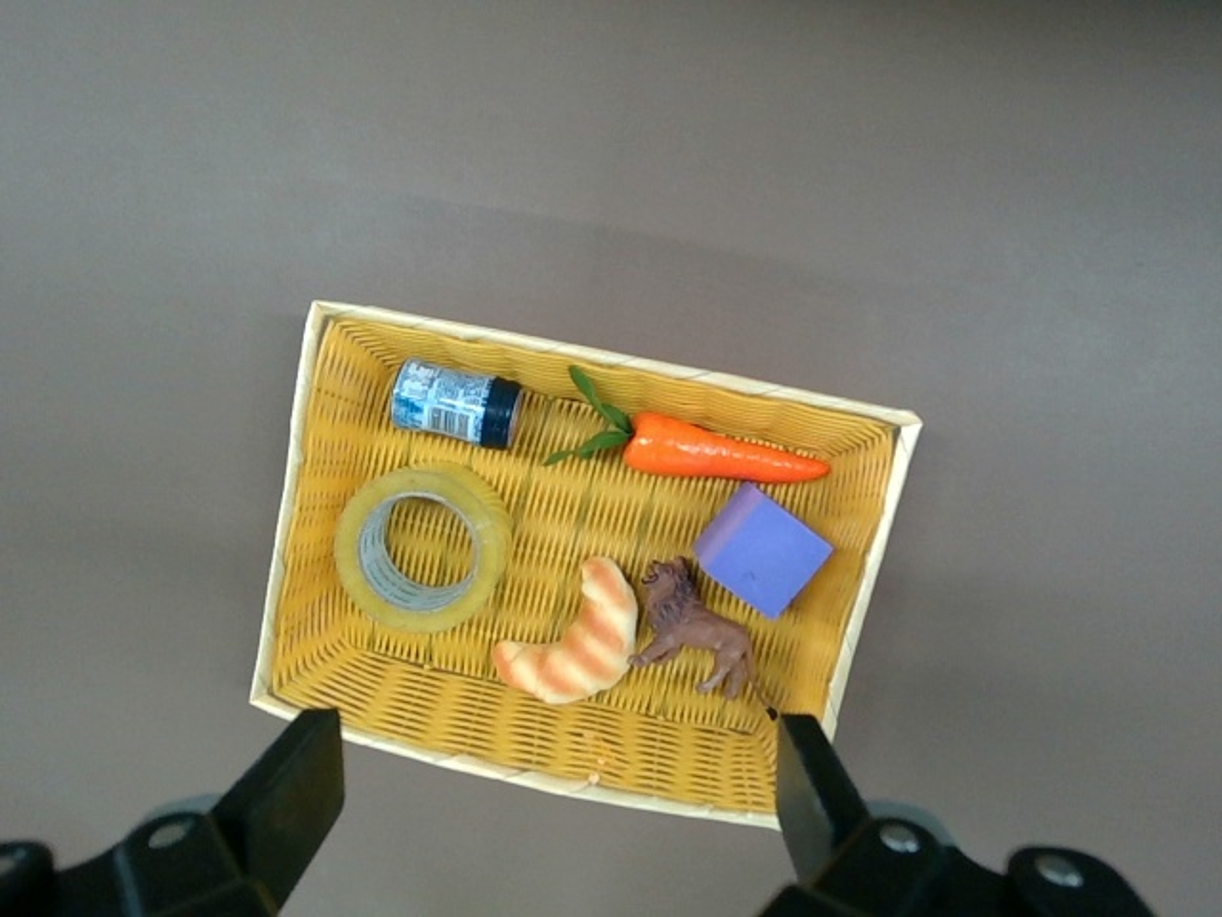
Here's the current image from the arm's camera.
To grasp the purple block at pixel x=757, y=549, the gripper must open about 3.0 inches.
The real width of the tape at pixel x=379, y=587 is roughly 4.5 inches.
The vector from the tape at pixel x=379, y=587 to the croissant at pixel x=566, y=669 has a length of 5.5 inches.
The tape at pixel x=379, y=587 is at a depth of 19.7 inches.
